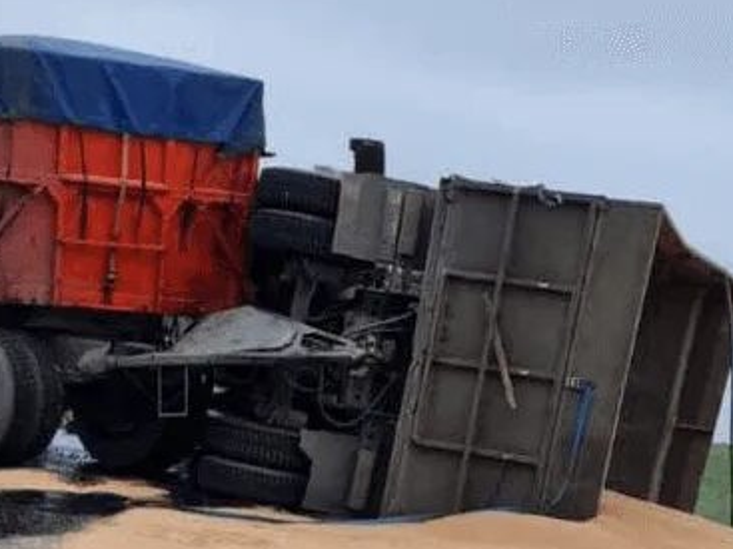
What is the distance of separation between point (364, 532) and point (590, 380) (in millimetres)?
1675

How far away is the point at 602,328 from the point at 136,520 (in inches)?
119

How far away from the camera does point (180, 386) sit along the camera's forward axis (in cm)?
1128

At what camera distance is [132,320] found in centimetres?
1156

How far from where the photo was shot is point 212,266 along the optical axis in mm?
11680

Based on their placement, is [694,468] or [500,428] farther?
[694,468]

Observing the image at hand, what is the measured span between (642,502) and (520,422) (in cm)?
211

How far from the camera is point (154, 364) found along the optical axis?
10.9 m

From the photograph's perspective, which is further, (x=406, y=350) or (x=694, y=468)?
(x=694, y=468)

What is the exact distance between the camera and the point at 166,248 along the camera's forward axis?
11.4 meters

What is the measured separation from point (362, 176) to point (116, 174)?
1.71 meters

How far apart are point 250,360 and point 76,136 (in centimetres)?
198

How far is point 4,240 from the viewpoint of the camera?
1096cm

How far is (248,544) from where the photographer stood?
348 inches

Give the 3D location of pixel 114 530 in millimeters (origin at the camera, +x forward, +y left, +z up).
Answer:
(8892, 1375, -1396)

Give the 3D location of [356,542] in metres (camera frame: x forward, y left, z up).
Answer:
(9.17, 0.06, -1.49)

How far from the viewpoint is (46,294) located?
11012 millimetres

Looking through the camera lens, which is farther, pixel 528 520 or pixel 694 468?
pixel 694 468

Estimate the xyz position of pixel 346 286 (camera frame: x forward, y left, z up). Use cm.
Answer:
(1119, 14, -8)

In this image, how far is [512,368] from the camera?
1016 cm

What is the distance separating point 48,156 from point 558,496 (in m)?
4.02
